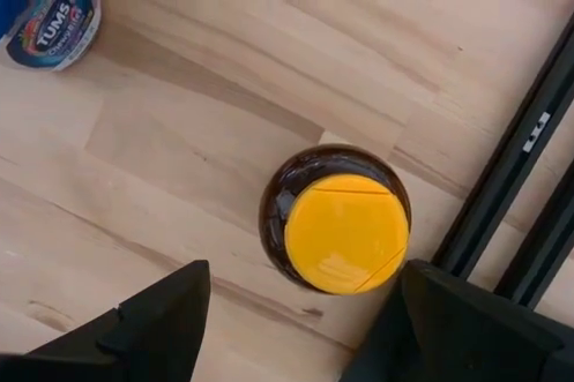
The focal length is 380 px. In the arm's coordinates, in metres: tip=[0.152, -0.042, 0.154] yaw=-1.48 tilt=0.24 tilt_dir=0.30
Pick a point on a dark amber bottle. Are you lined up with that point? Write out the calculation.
Dark amber bottle: at (336, 227)
Spot straight below the gripper: (307, 246)
Error right in the picture: about 0.011 m
Error up in the picture: about 0.008 m
Picture right, in the arm's axes = (cos(yaw), sin(yaw)) = (cos(-1.48), sin(-1.48)) = (0.091, -0.996)
Picture up, in the arm's axes = (-sin(yaw), cos(yaw)) = (0.996, 0.091)
Move = error right * picture right + error up * picture up = 0.011 * (0.091, -0.996) + 0.008 * (0.996, 0.091) = (0.009, -0.010) m
Target = tip + move = (0.152, -0.042) + (0.009, -0.010) = (0.161, -0.052) m
Length of the move = sqrt(0.009^2 + (-0.010)^2) = 0.013 m
Lined up (within 0.02 m)? 0.013 < 0.02, so yes
